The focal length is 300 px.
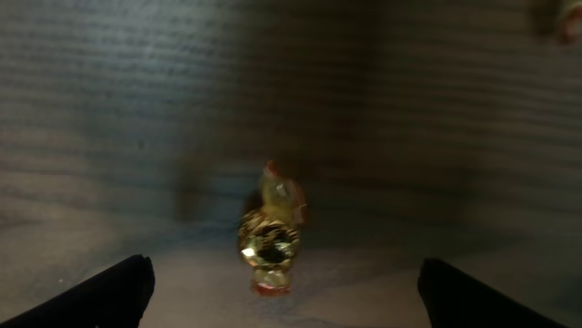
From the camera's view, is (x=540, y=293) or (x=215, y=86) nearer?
(x=215, y=86)

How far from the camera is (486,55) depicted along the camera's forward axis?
0.09 m

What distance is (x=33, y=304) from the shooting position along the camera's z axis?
12.6 centimetres

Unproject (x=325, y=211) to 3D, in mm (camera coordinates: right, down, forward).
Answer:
(14, 17, 114)

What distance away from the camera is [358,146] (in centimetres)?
10.5

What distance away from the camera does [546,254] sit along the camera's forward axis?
129mm

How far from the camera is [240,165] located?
4.13 inches

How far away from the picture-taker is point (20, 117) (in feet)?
0.31

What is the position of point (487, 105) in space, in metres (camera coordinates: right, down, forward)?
(0.068, -0.021, 0.101)

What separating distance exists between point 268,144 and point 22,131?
8.0 centimetres

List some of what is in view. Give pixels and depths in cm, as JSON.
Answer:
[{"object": "gold-wrapped candy", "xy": [271, 239], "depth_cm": 10.1}]

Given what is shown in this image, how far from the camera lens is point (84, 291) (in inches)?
2.83

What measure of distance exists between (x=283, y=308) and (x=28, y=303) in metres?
0.11

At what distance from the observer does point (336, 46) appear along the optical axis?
3.60 inches

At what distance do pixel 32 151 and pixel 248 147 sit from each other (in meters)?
0.07

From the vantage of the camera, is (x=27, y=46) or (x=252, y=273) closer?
(x=27, y=46)

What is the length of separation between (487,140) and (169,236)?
4.86 inches

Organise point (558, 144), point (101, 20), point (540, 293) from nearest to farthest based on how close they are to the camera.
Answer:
point (101, 20) < point (558, 144) < point (540, 293)
